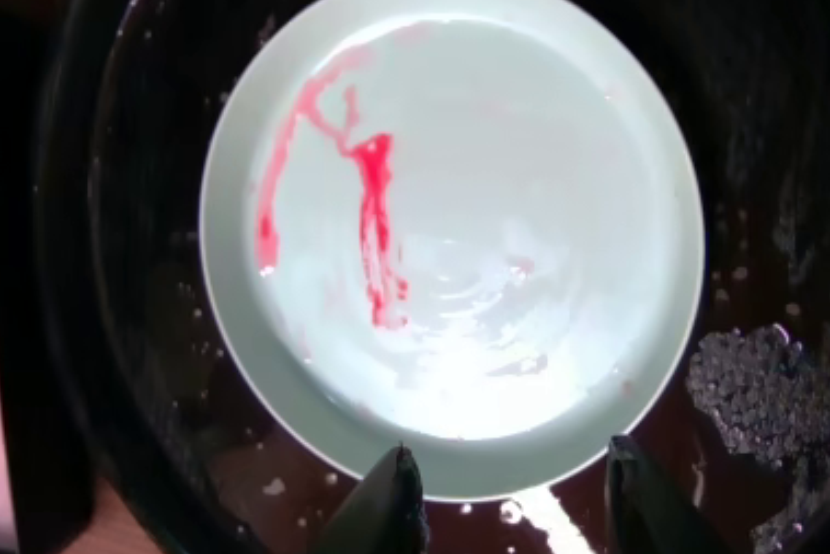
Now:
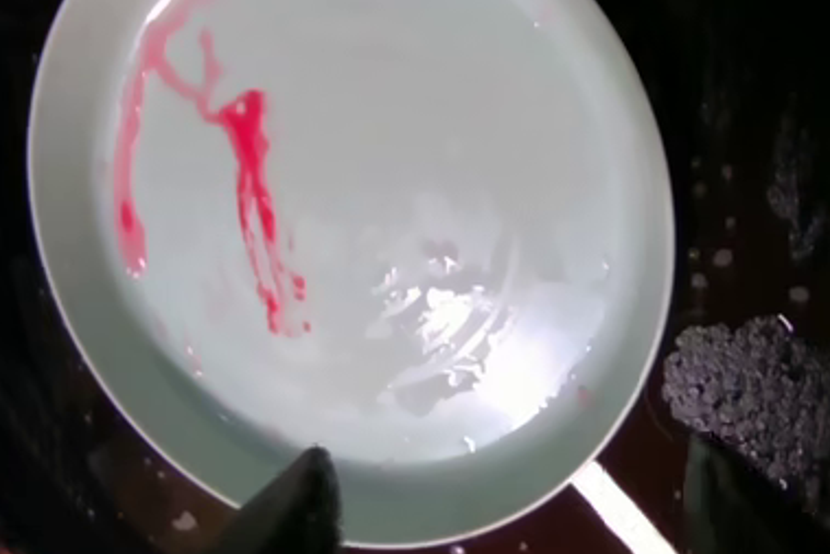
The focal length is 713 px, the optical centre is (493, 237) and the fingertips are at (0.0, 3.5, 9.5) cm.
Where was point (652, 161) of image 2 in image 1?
[689, 203]
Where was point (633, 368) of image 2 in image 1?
[664, 366]
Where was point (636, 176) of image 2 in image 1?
[675, 214]
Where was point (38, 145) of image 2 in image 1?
[213, 165]
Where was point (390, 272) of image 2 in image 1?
[478, 280]
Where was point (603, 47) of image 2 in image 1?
[655, 115]
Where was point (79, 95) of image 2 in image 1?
[244, 129]
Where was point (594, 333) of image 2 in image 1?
[635, 336]
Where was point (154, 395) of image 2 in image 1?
[275, 376]
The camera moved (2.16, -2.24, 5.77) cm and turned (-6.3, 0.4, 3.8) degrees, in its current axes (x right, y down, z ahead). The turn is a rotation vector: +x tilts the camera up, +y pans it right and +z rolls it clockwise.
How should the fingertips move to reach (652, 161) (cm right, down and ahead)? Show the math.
Match in image 1: (689, 203)
Lens distortion: small
Corrected for the turn = (689, 203) rotated by (6.3, -0.4, -3.8) degrees = (681, 111)
Shift in y = 111 − 161 = -50 px
Pixels from centre = 111 − 237 = -126 px
Depth = (focal length × move down − pixels from centre × move ahead) / shift = (713 × (-2.24) − (-126) × 5.77) / (-50) = (-1597.12 − (-727.02)) / (-50) = -870.1 / (-50) = 17.4 cm
Right of the camera = (x − centre x) × depth / focal length = (652 − 493) × 17.4 / 713 = 3.9 cm
Down from the camera = (y − centre y) × depth / focal length = (161 − 237) × 17.4 / 713 = -1.9 cm
From the fingertips = (right, down, depth) − fingertips = (3.9, -1.9, 17.4) − (0.0, 3.5, 9.5) = (3.9, -5.4, 7.9) cm
Would the fingertips close on that exact spot? no
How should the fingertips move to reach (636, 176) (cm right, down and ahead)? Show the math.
Match in image 1: (675, 214)
Lens distortion: small
Corrected for the turn = (675, 214) rotated by (6.3, -0.4, -3.8) degrees = (667, 123)
Shift in y = 123 − 176 = -53 px
Pixels from centre = 123 − 237 = -114 px
Depth = (focal length × move down − pixels from centre × move ahead) / shift = (713 × (-2.24) − (-114) × 5.77) / (-53) = (-1597.12 − (-657.78)) / (-53) = -939.34 / (-53) = 17.7 cm
Right of the camera = (x − centre x) × depth / focal length = (636 − 493) × 17.7 / 713 = 3.5 cm
Down from the camera = (y − centre y) × depth / focal length = (176 − 237) × 17.7 / 713 = -1.5 cm
From the fingertips = (right, down, depth) − fingertips = (3.5, -1.5, 17.7) − (0.0, 3.5, 9.5) = (3.5, -5.0, 8.2) cm
Would the fingertips close on that exact spot? no
